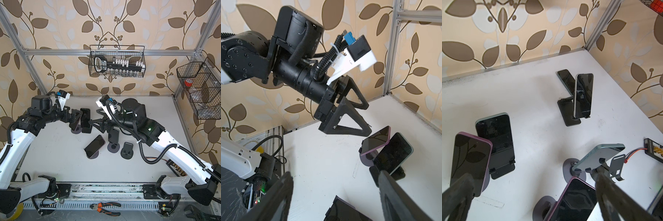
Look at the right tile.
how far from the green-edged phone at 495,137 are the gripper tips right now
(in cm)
20.5 centimetres

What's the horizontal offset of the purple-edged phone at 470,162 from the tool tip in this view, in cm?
left: 13.0 centimetres

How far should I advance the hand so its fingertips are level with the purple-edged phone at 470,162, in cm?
11.4 centimetres

